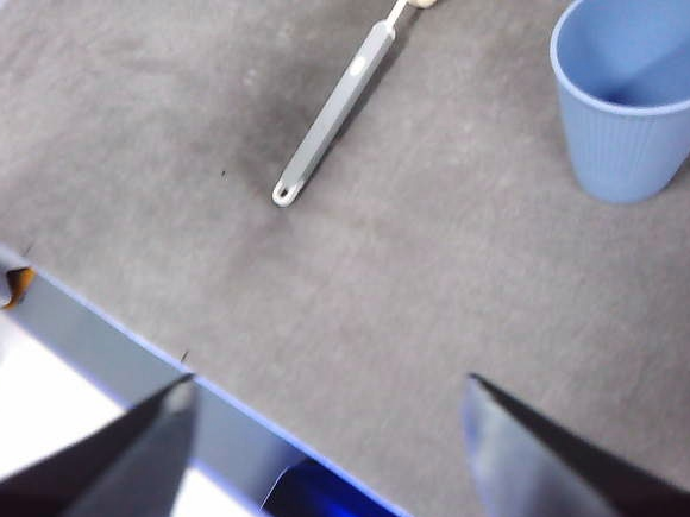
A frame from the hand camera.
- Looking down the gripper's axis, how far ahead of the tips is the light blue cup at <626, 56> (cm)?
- ~20.4 centimetres.
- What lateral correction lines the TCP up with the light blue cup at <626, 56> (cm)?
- Right 16.1 centimetres.
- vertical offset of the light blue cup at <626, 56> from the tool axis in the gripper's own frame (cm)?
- Up 8.2 centimetres.
